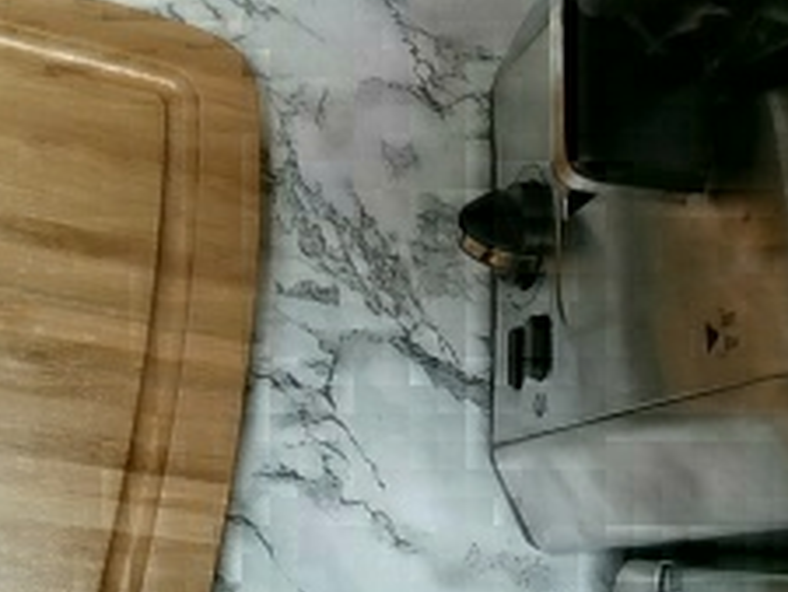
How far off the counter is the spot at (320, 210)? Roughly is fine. 0 inches
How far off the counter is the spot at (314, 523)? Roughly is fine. 0 inches
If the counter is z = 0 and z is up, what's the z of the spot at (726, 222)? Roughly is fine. 6 inches
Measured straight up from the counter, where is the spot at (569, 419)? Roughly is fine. 3 inches
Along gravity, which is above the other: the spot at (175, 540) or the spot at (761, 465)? The spot at (761, 465)
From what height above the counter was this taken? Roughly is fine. 12 inches
